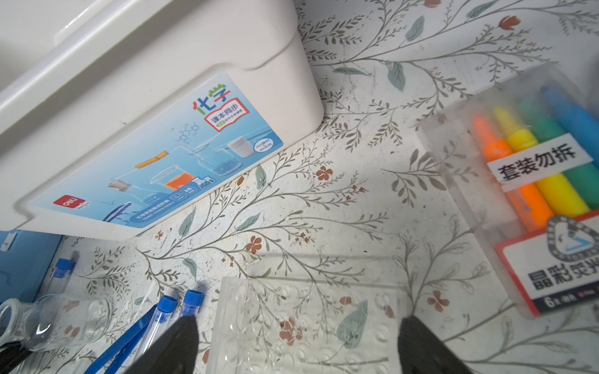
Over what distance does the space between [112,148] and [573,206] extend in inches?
11.61

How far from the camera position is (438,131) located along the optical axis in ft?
0.70

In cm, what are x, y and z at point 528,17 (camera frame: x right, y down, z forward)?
(19.5, -13.5, 22.0)

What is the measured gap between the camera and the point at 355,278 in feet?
0.66

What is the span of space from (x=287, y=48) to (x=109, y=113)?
11.6 cm

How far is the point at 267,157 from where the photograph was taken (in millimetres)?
260

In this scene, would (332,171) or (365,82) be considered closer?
(332,171)

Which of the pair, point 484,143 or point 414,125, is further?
point 414,125

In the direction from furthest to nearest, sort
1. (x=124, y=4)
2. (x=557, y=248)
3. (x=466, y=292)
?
1. (x=466, y=292)
2. (x=557, y=248)
3. (x=124, y=4)

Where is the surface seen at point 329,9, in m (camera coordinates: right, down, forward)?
(0.037, -0.205, 0.316)

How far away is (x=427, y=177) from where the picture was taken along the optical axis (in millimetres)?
206

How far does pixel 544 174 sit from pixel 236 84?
0.20 meters

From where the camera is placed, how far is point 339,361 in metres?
0.18

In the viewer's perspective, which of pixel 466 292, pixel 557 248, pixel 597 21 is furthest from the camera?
pixel 597 21

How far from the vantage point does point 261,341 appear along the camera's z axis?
0.689 feet

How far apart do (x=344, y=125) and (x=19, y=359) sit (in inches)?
16.37

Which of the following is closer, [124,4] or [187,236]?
[124,4]

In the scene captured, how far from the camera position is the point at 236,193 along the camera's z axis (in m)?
0.27

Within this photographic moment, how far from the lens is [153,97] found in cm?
15.8

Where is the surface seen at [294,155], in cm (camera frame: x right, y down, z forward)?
(-0.5, -3.0, 26.2)

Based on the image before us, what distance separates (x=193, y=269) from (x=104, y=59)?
189mm

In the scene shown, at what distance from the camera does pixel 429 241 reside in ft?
0.62

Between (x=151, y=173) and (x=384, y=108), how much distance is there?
0.21m
